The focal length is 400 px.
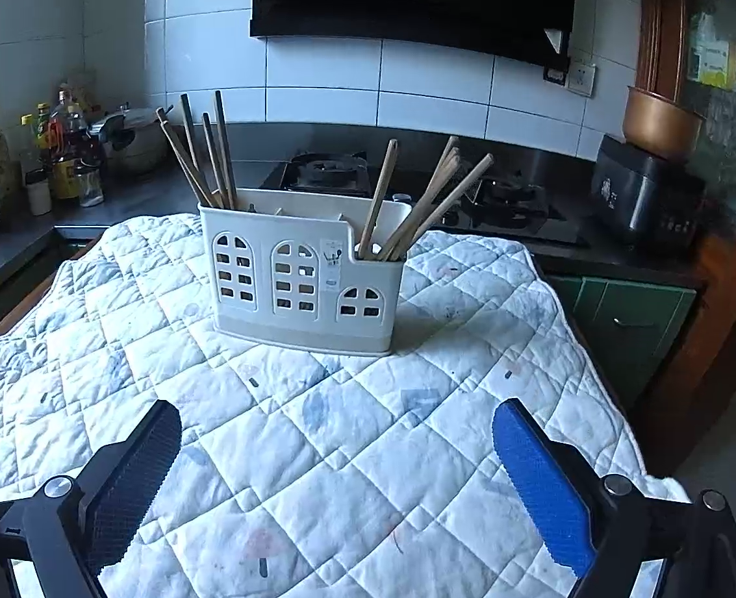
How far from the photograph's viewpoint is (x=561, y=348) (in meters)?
0.433

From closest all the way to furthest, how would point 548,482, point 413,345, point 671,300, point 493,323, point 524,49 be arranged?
point 548,482
point 413,345
point 493,323
point 671,300
point 524,49

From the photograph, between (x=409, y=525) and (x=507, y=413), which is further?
(x=409, y=525)

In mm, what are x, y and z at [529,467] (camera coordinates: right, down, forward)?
(41, 42, 89)

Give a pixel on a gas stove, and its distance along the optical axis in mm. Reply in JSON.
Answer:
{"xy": [329, 173], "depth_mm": 864}

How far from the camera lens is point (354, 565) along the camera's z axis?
22.4 cm

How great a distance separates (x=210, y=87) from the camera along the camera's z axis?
1.016 metres

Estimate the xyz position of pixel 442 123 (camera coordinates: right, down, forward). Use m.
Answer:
(0.228, -0.517, 1.090)

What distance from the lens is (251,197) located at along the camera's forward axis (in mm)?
388

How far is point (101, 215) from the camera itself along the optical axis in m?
0.728

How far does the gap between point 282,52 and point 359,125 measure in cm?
31.8

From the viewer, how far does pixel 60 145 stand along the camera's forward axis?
714 mm

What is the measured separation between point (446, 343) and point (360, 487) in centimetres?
20.3

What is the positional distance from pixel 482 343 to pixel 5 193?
0.988 metres

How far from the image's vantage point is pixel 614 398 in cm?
37.7

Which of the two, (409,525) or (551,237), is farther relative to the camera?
(551,237)

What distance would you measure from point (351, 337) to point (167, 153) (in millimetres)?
985

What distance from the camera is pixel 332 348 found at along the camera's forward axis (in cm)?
40.4
